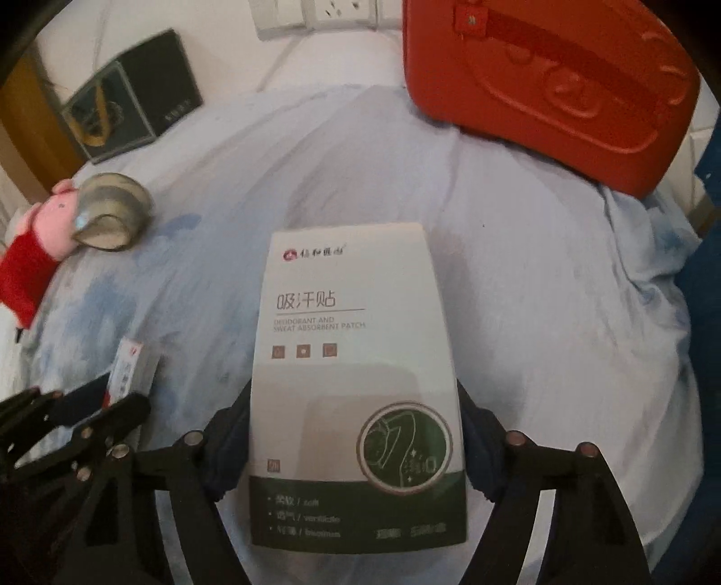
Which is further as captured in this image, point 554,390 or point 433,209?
point 433,209

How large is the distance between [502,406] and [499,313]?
0.161 feet

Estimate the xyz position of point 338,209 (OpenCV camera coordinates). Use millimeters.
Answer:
(-11, -64, 176)

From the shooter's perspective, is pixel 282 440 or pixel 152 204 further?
pixel 152 204

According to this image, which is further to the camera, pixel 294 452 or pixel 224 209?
pixel 224 209

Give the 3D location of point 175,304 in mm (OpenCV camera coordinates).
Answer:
(-118, -1, 153)

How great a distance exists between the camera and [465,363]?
4.91 inches

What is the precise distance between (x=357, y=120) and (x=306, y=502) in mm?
298

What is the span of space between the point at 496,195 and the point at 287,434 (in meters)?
0.199

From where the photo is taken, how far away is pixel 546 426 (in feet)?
0.345

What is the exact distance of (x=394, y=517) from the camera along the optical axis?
0.214ft

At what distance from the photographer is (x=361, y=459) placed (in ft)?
0.250

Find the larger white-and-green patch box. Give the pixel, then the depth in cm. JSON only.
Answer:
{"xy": [354, 383], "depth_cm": 8.9}

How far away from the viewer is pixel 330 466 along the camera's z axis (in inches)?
2.96

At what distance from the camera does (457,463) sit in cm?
7.3

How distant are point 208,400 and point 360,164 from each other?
19.4cm

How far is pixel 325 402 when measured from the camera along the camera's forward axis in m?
0.086

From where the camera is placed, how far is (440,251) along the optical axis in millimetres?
154
